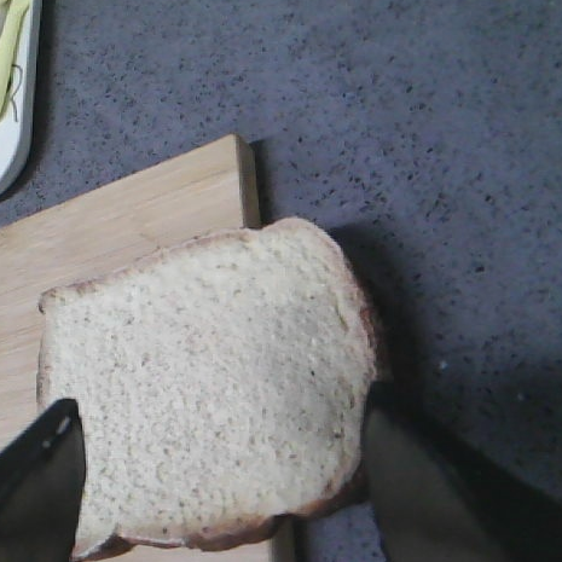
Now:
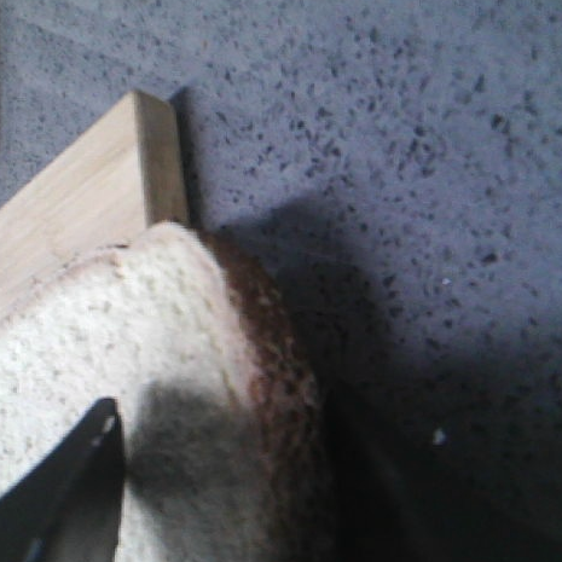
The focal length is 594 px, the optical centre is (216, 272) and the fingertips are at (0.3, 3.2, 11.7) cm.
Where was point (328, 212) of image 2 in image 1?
[375, 234]
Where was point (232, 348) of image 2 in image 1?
[347, 291]
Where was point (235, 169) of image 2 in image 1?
[302, 200]
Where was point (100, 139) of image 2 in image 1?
[198, 161]
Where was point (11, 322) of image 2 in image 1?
[127, 274]
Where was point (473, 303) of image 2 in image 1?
[468, 292]
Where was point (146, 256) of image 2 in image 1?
[276, 236]
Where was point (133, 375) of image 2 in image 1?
[260, 308]
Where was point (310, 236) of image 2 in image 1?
[360, 247]
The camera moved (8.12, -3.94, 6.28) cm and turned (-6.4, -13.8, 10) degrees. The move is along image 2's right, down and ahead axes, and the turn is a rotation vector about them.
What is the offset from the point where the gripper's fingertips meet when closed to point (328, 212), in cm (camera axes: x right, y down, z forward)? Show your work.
Same point in image 1: (375, 234)
Lens distortion: small
Corrected for the turn = (375, 234) rotated by (6.4, 13.8, -10) degrees = (529, 115)
Shift in x = 529 - 328 = 201 px
Pixels from centre = 529 - 216 = 313 px
Depth = (focal length * move right - pixels from centre * move ahead) / shift = (594 * 8.12 - 313 * 6.28) / 201 = (4823.28 - 1965.64) / 201 = 2857.64 / 201 = 14.2 cm
Right of the camera = (x - centre x) * depth / focal length = (328 - 216) * 14.2 / 594 = 2.7 cm
Down from the camera = (y - centre y) * depth / focal length = (212 - 272) * 14.2 / 594 = -1.4 cm
Offset = (right, down, depth) - fingertips = (2.7, -1.4, 14.2) - (0.3, 3.2, 11.7) = (2.4, -4.6, 2.5) cm
Would closing now pinch that exact spot? no
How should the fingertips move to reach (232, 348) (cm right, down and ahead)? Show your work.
Same point in image 1: (347, 291)
Lens distortion: small
Corrected for the turn = (347, 291) rotated by (6.4, 13.8, -10) degrees = (505, 185)
Shift in x = 505 - 232 = 273 px
Pixels from centre = 505 - 216 = 289 px
Depth = (focal length * move right - pixels from centre * move ahead) / shift = (594 * 8.12 - 289 * 6.28) / 273 = (4823.28 - 1814.92) / 273 = 3008.36 / 273 = 11.0 cm
Right of the camera = (x - centre x) * depth / focal length = (232 - 216) * 11.0 / 594 = 0.3 cm
Down from the camera = (y - centre y) * depth / focal length = (348 - 272) * 11.0 / 594 = 1.4 cm
Offset = (right, down, depth) - fingertips = (0.3, 1.4, 11.0) - (0.3, 3.2, 11.7) = (0.0, -1.8, -0.7) cm
Would closing now pinch that exact spot? no
